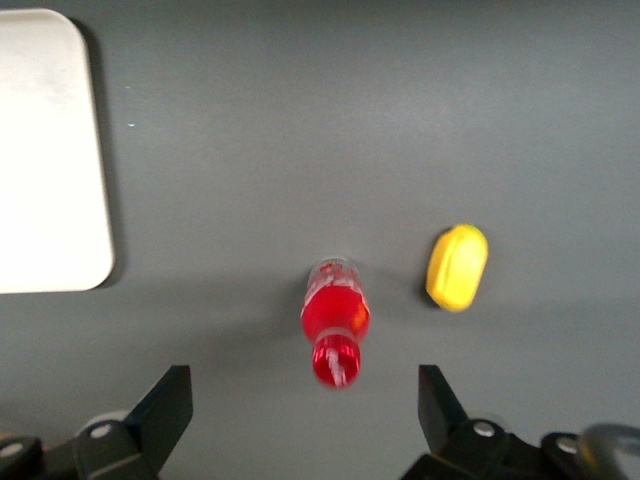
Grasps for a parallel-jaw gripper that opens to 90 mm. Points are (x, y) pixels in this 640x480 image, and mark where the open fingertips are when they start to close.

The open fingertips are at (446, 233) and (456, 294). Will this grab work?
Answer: No

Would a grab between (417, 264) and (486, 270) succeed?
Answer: Yes

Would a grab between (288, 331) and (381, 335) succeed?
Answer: Yes

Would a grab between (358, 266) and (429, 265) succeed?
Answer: No

